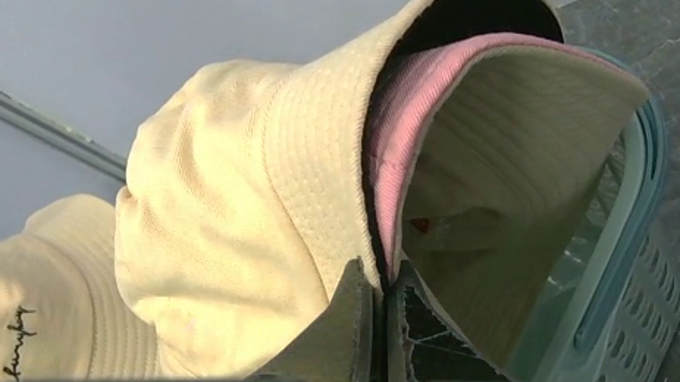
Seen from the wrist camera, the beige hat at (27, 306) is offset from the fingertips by 24 centimetres left.
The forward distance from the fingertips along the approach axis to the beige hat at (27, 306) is 11 centimetres.
